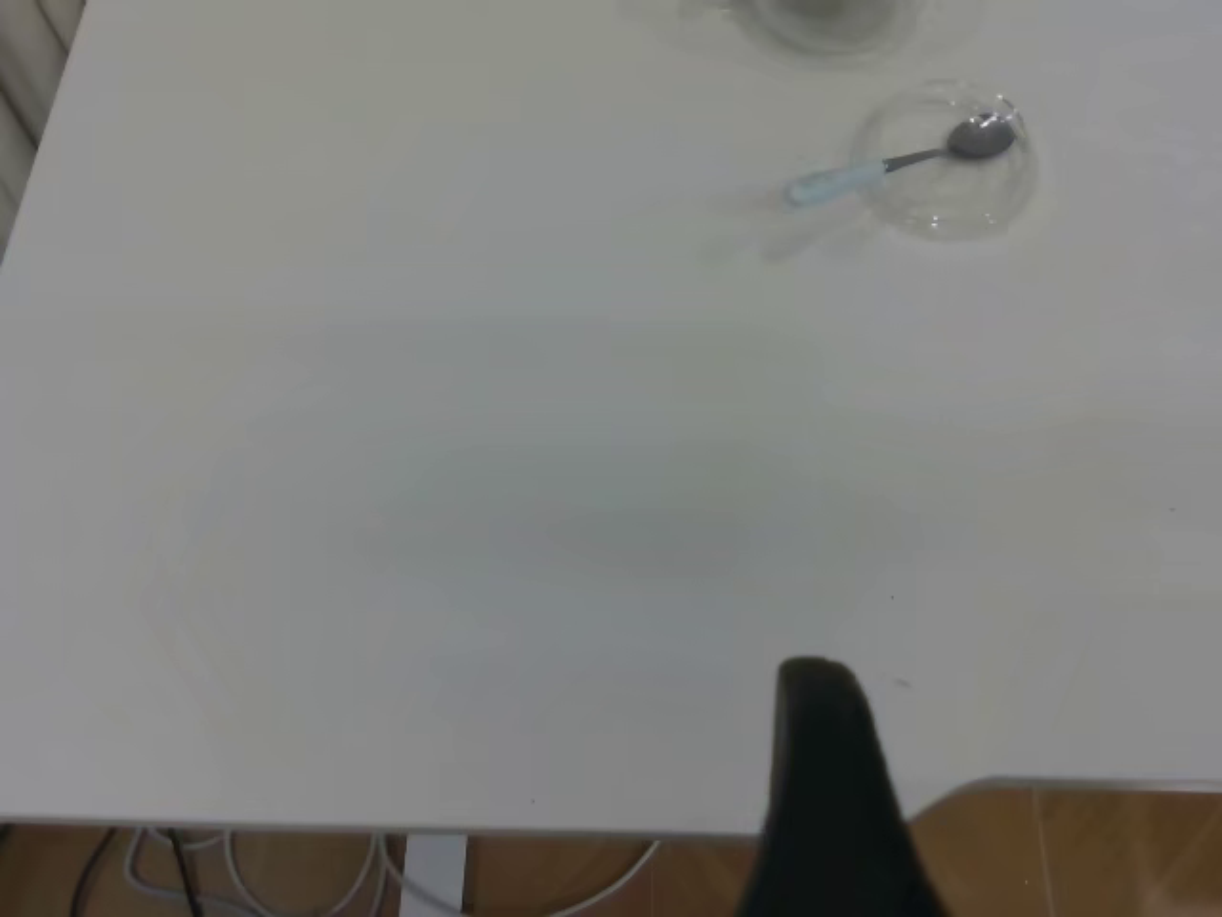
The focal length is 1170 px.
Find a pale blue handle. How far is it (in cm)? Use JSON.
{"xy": [825, 186], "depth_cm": 57.2}
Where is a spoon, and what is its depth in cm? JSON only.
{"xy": [986, 134], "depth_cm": 58.2}
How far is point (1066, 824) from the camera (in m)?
1.358
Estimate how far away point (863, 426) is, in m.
0.518
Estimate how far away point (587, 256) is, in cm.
55.7
